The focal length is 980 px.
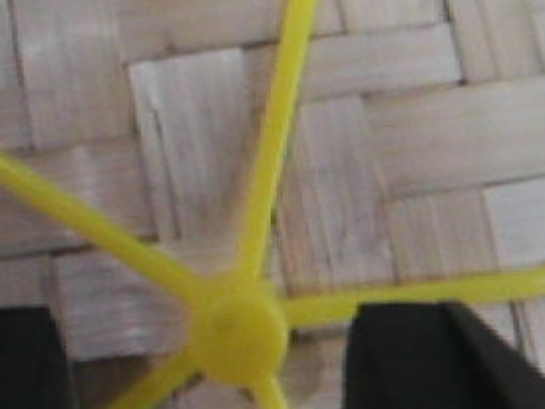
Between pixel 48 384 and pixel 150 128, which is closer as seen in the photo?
pixel 48 384

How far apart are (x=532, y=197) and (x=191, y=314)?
5.5cm

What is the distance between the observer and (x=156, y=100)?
0.485ft

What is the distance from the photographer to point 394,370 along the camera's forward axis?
0.103 m

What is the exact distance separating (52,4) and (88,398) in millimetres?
61

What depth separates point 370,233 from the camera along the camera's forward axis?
0.149 m

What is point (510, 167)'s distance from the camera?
0.155 m

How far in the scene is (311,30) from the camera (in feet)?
0.490

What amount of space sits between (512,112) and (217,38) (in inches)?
1.85

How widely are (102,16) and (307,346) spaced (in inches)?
2.32

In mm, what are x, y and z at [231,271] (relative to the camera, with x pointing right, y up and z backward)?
(-6, -10, -144)

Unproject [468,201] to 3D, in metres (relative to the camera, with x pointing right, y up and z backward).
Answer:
(0.030, 0.001, -0.153)

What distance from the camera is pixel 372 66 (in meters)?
0.151

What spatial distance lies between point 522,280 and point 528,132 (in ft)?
0.075

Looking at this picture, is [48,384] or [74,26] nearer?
[48,384]

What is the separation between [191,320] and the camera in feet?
0.475

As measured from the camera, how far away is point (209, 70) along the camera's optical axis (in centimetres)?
14.8

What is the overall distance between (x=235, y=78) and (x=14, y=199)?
3.8 cm

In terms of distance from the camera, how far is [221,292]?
0.472ft

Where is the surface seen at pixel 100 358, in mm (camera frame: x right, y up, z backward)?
(-26, -23, -148)
